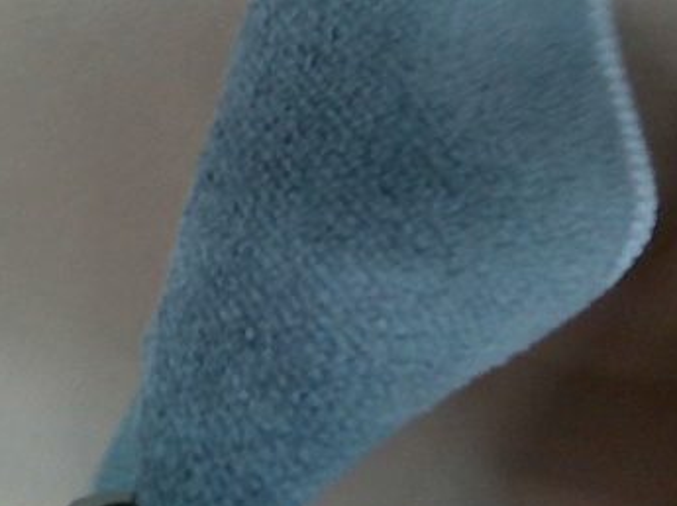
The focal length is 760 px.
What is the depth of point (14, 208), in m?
0.214
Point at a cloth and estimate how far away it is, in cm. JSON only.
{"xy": [422, 187], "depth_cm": 20.3}
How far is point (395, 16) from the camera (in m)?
0.159
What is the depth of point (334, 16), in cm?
16.5
